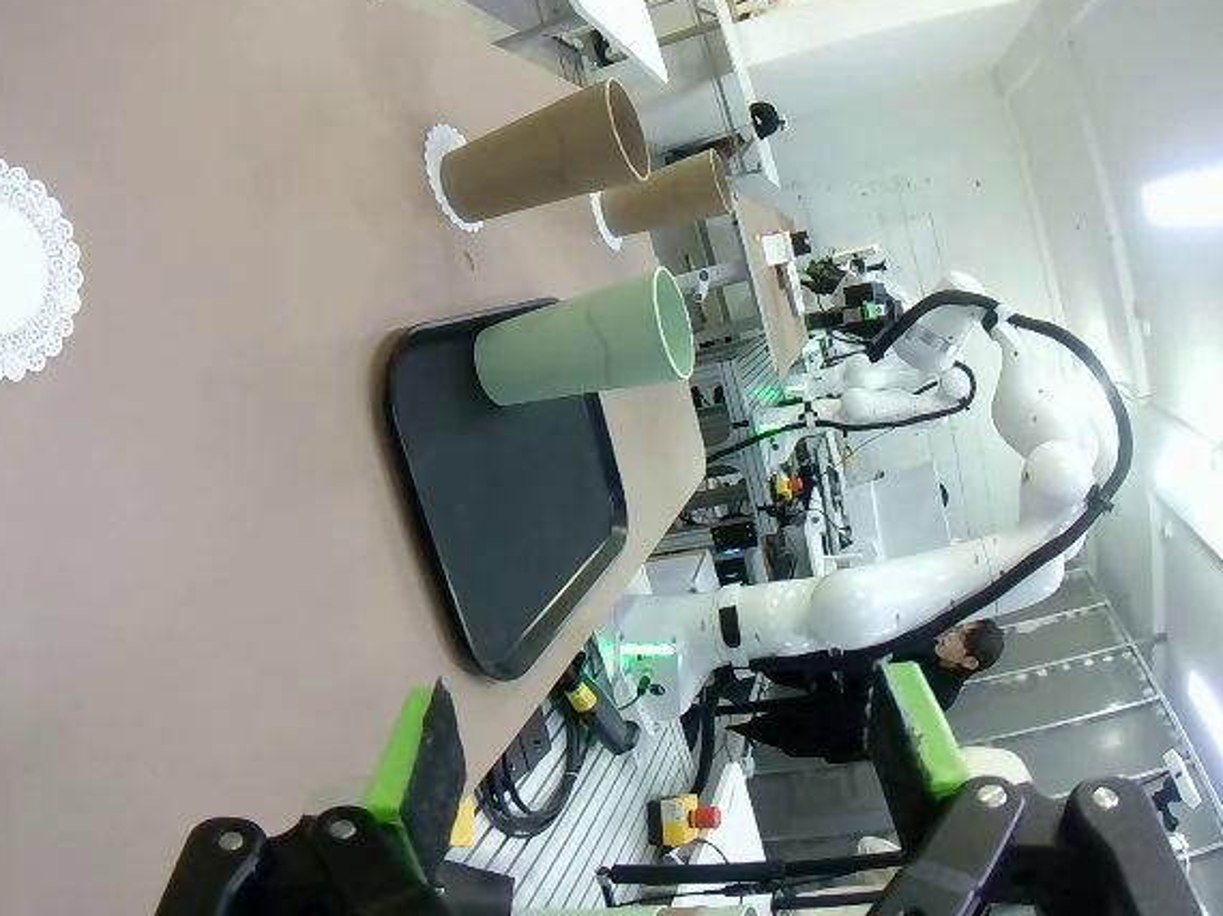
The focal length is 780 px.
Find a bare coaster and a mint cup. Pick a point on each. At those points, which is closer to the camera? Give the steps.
Bare coaster: pixel (3, 271), depth ≈ 24.4 cm
Mint cup: pixel (582, 337), depth ≈ 56.1 cm
Depths: 24.4 < 56.1
Answer: bare coaster
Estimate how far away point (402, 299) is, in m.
0.532
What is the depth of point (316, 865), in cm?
8.3
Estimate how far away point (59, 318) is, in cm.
27.0
